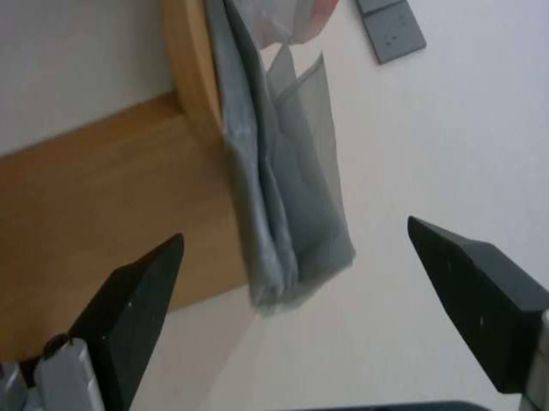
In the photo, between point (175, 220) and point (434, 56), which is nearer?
point (175, 220)

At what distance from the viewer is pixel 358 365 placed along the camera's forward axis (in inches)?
15.70

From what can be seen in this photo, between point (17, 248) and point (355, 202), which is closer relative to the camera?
point (17, 248)

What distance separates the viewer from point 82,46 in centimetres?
14.6

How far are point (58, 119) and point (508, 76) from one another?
0.62 metres

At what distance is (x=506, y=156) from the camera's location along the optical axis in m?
0.44

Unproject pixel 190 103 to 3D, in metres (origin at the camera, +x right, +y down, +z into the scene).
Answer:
(-0.040, -0.037, 0.131)

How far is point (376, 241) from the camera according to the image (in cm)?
43.8

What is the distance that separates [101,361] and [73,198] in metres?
0.12

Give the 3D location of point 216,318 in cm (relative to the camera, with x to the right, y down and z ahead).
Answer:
(-9.4, 13.3, 44.4)

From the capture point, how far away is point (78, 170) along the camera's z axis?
0.473 feet

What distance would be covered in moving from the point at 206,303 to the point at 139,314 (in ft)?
1.25

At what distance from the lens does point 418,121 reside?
1.560 feet

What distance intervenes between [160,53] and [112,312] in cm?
9.9

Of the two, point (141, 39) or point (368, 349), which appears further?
point (368, 349)

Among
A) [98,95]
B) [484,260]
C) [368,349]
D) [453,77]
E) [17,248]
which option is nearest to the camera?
[484,260]

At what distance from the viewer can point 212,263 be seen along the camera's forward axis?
1.032 ft

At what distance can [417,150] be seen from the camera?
0.46 m

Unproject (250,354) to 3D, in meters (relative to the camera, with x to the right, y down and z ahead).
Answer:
(-0.038, 0.168, 0.423)

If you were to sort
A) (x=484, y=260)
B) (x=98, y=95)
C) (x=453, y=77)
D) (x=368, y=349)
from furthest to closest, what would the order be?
1. (x=453, y=77)
2. (x=368, y=349)
3. (x=98, y=95)
4. (x=484, y=260)

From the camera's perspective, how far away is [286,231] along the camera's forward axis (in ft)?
0.47

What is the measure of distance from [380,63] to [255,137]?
0.45 m

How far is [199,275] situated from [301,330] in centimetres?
17.4
